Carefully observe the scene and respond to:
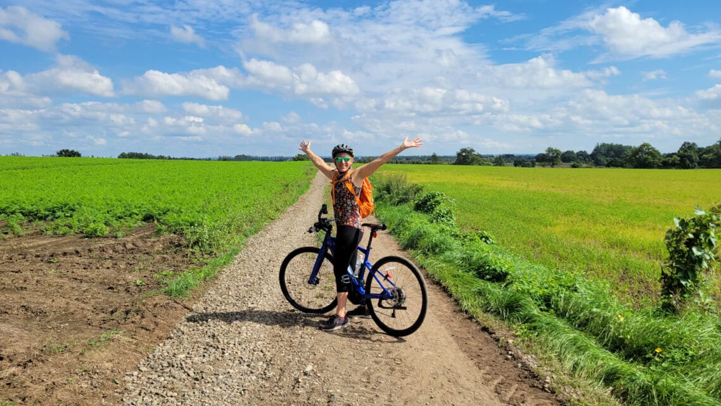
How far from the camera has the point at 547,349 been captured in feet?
17.0

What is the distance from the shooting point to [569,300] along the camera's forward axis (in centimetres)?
641

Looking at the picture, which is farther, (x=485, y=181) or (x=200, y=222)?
(x=485, y=181)

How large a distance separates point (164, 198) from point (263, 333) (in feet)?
45.7

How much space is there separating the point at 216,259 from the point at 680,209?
26663mm

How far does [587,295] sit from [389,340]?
331cm

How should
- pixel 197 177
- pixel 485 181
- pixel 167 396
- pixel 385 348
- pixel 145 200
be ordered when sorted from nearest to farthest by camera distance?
pixel 167 396 < pixel 385 348 < pixel 145 200 < pixel 197 177 < pixel 485 181

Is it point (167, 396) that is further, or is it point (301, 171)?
point (301, 171)

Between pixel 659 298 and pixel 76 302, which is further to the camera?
pixel 659 298

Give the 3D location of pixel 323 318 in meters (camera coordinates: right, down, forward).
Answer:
(-0.56, 1.74, 6.26)

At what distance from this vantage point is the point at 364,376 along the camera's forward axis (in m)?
4.57

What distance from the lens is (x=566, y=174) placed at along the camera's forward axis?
67.4 meters

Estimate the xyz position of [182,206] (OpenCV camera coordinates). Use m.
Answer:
(-6.62, 0.13, 15.31)

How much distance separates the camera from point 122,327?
5.56 m

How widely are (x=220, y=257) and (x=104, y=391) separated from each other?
5.61m

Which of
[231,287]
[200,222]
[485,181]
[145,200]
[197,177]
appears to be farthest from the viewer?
[485,181]

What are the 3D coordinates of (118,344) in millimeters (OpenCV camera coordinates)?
(-2963, 1736, 5025)

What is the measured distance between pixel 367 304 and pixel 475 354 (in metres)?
1.57

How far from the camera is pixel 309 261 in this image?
6252 mm

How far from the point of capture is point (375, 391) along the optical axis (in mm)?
4252

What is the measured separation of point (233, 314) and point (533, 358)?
4.20 meters

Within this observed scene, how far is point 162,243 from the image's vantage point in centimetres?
1077

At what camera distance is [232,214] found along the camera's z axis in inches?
579
